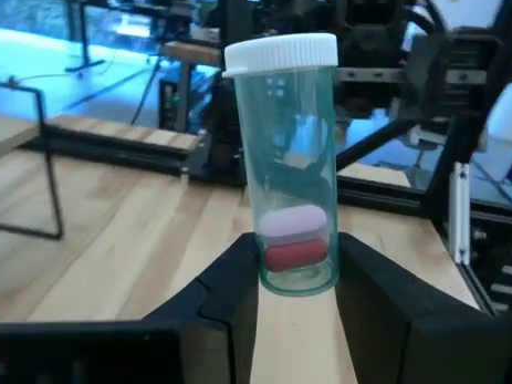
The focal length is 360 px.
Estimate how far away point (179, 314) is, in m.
0.060
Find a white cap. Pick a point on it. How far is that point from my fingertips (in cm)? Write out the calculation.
Where the fingertips would meet: pixel (293, 250), depth ≈ 11.0 cm
White cap: pixel (282, 52), depth ≈ 8.0 cm
Ahead = object depth − fingertip depth = 8.0 − 11.0 = -3.0 cm
Right of the fingertips ≈ -0.5 cm
Down from the fingertips ≈ -5.0 cm
Total distance = √(ahead² + right² + down²) = √((-3.0)² + (-0.5)² + (-5.0)²) = 5.9 cm
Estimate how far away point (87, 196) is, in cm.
52.1
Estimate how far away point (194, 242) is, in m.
0.463
